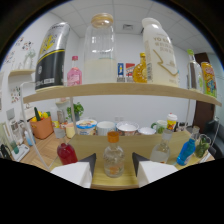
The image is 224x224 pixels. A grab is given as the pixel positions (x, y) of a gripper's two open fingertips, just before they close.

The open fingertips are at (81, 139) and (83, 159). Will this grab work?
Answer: No

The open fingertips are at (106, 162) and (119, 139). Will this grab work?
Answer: Yes

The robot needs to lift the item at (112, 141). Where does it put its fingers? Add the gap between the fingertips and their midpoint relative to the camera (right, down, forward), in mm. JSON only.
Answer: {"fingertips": [[94, 155], [132, 146]], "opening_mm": 65, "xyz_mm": [5, 60, 127]}

